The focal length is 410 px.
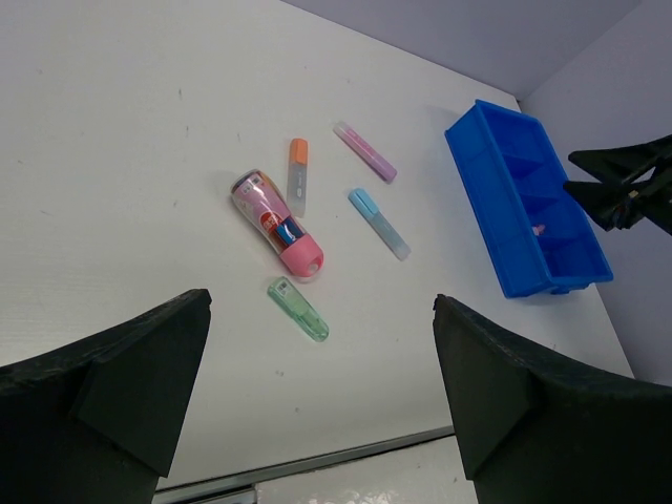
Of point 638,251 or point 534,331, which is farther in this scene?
point 638,251

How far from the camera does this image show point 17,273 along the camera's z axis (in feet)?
1.119

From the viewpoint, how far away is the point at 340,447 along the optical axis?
16.59 inches

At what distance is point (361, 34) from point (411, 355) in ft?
1.980

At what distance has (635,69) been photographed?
0.826 meters

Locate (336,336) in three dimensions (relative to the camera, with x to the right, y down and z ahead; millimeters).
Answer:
(0, 92, 473)

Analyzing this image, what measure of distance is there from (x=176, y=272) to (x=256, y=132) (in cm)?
22.6

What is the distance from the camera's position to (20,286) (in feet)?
1.111

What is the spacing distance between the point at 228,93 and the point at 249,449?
0.430 meters

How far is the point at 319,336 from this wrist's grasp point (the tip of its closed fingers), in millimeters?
314

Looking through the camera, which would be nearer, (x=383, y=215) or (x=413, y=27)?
(x=383, y=215)

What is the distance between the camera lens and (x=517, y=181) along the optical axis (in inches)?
32.54

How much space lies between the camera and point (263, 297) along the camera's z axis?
0.446 m

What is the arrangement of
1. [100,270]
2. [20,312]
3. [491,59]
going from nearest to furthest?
[20,312] → [100,270] → [491,59]

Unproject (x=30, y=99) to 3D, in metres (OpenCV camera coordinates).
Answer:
(-0.304, -0.156, 0.407)

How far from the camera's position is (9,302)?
0.330 metres

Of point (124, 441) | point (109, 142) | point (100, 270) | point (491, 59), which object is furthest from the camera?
point (491, 59)

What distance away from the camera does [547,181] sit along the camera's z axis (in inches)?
31.16

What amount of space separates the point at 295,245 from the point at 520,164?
0.540 metres

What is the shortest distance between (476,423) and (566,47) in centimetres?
105.5

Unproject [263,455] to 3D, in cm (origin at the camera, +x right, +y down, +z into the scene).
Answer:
(-6.8, 18.5, 38.1)

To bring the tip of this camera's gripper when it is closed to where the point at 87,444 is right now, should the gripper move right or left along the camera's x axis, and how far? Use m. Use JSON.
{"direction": "left", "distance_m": 0.042}

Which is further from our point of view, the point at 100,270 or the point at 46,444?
the point at 100,270

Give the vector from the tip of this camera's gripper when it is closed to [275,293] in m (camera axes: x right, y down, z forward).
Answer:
(-0.059, 0.024, 0.295)

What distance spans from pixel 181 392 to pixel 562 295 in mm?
778

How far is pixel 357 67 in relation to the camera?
71.6 centimetres

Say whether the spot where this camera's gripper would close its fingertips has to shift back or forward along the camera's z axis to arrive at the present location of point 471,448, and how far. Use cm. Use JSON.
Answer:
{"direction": "back", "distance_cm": 4.3}
